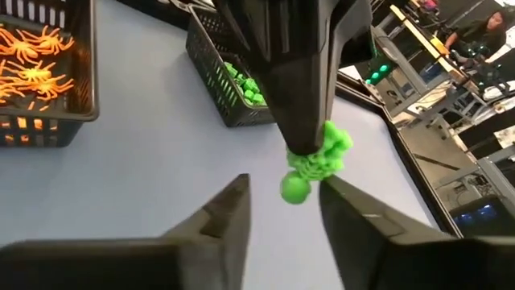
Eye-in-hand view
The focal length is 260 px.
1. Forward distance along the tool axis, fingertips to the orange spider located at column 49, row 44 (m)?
0.139 m.
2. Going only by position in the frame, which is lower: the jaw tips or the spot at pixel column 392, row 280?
The spot at pixel column 392, row 280.
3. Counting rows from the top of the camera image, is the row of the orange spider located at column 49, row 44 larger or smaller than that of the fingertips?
Smaller.
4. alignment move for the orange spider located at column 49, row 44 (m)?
Left: 0.187 m and up: 0.056 m.
